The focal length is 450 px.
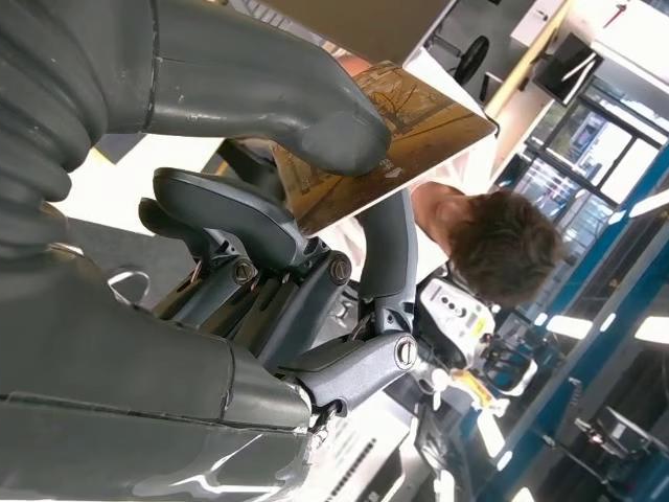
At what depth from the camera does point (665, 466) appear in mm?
1609

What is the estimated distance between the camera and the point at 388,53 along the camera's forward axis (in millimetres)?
348

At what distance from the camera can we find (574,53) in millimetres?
2499

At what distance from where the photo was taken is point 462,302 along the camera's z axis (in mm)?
1550

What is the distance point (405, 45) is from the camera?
34.2 centimetres

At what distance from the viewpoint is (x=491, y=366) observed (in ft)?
6.273

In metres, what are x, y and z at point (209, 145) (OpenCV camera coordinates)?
(-0.165, -0.140, 0.621)

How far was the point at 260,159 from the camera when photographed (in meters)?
1.005

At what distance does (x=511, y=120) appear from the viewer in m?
2.693

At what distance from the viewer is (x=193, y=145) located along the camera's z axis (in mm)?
600
